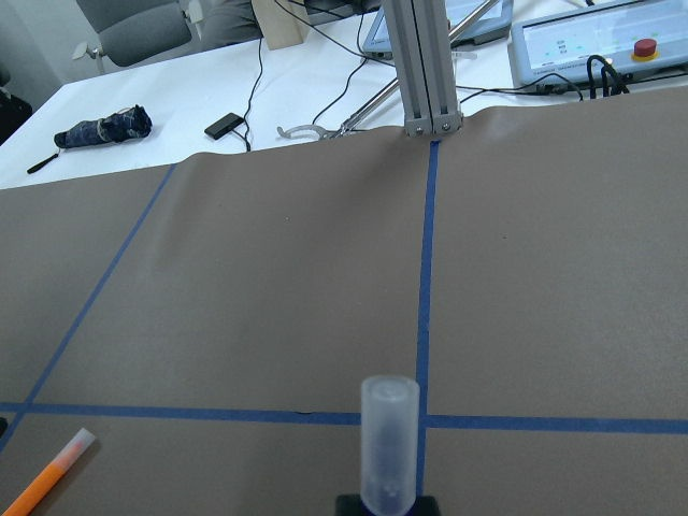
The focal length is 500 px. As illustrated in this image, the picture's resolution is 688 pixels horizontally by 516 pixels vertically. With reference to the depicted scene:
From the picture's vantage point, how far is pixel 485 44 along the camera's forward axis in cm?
90.6

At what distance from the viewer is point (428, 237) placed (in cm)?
52.0

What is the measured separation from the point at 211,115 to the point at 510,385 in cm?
80.8

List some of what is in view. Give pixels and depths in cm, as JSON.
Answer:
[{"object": "translucent cap", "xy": [389, 445], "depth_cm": 14.9}]

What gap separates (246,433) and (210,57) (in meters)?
1.103

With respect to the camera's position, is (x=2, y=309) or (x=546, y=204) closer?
(x=546, y=204)

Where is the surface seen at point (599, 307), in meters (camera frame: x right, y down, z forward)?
(0.210, 0.043, 0.407)

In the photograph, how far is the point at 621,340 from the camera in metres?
0.381

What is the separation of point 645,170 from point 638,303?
0.195 meters

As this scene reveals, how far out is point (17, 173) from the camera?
0.988 metres

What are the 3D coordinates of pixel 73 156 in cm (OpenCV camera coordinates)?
(-54.0, -19.9, 98.7)

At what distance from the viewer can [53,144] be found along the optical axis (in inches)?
41.53

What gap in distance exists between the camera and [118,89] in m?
1.225

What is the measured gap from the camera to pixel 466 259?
0.485m

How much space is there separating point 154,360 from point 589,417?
14.74 inches

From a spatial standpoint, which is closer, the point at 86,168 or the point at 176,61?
the point at 86,168

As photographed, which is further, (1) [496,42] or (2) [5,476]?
(1) [496,42]

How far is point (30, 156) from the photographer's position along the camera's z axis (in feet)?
3.410
